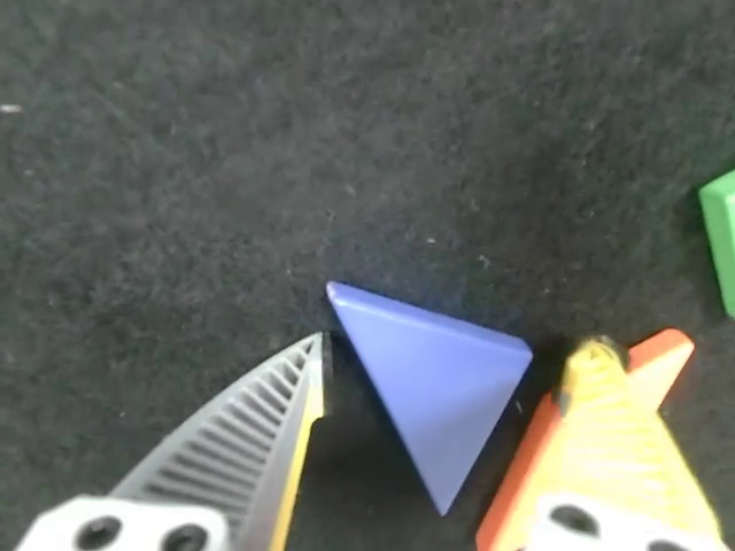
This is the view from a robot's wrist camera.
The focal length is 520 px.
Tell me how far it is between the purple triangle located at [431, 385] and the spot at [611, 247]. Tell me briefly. The Euclidean distance from the purple triangle located at [431, 385] to the spot at [611, 247] measures 49mm.
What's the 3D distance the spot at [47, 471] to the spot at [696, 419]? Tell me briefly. The spot at [47, 471] and the spot at [696, 419] sit about 157mm from each other.
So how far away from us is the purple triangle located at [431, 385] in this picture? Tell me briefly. The purple triangle located at [431, 385] lies at roughly 110mm from the camera.
